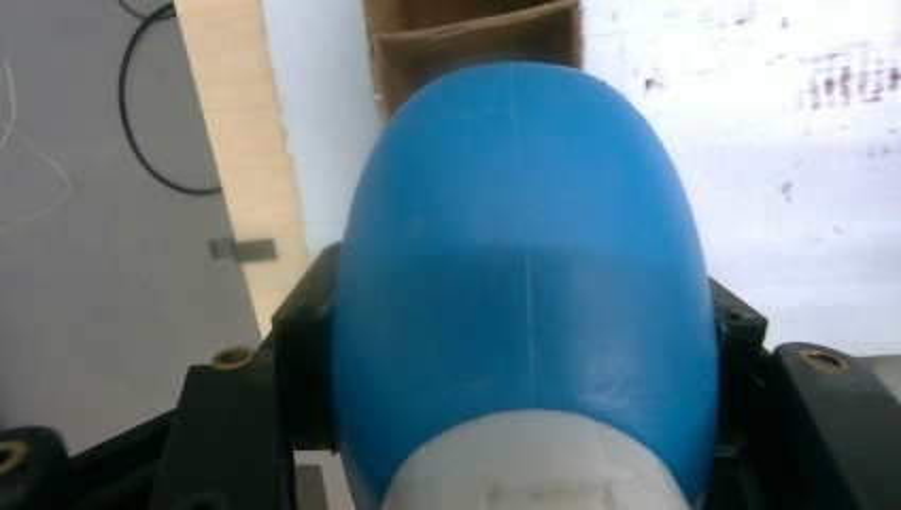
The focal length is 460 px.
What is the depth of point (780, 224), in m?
0.387
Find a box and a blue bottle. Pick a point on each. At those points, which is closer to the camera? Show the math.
Box: at (432, 37), depth ≈ 21.8 cm
Blue bottle: at (523, 302), depth ≈ 6.6 cm
Depths: 6.6 < 21.8
Answer: blue bottle
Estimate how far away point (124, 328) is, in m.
1.267
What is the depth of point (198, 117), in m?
1.071
